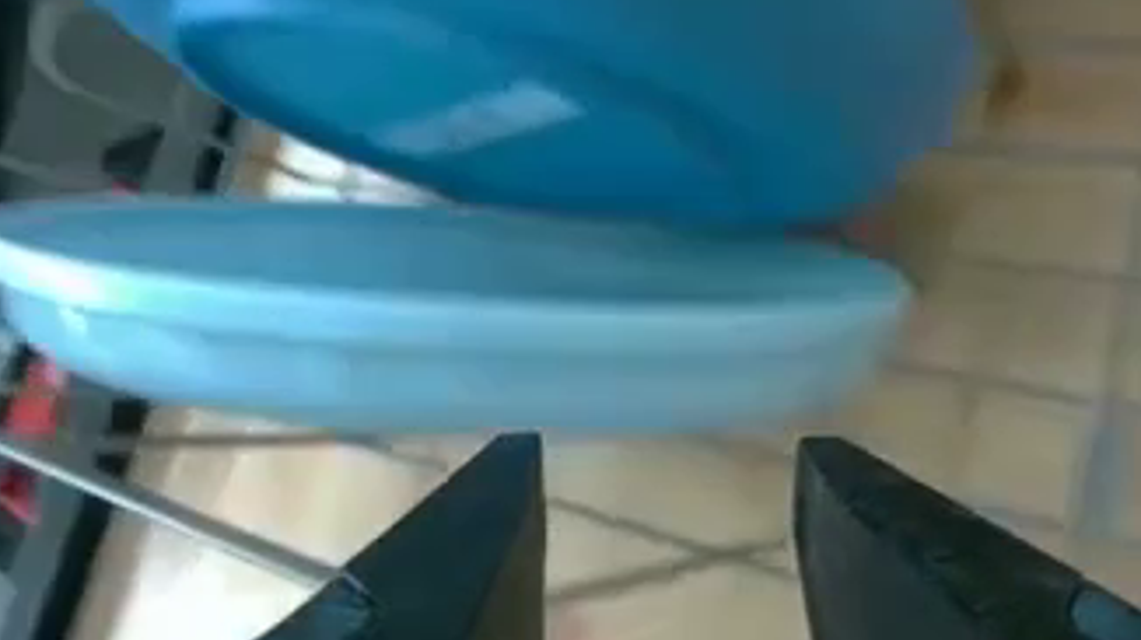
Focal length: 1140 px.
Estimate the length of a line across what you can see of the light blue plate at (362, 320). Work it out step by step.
Actual size ≈ 14.4 cm
Opposite edges: (6, 306), (887, 336)
Size in pixels = √((887 - 6)² + (336 - 306)²) = 882 px
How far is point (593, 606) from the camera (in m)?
0.307
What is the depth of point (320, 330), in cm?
15.2
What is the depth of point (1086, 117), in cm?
26.8
